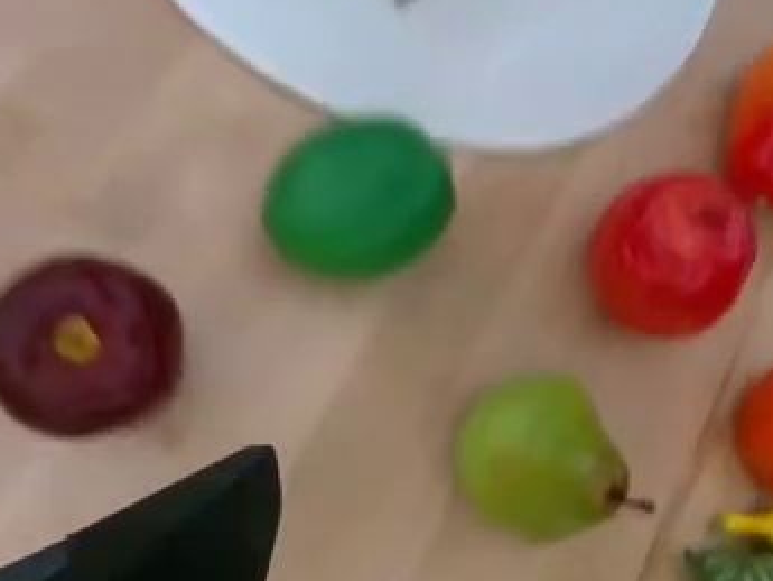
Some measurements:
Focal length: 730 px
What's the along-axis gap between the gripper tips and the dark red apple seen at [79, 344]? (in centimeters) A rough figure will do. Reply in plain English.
The dark red apple seen at [79, 344] lies ahead of the gripper tips, along the gripper axis, by 13 centimeters.
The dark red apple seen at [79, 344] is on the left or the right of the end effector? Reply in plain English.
The side of the gripper that the dark red apple seen at [79, 344] is on is the left.
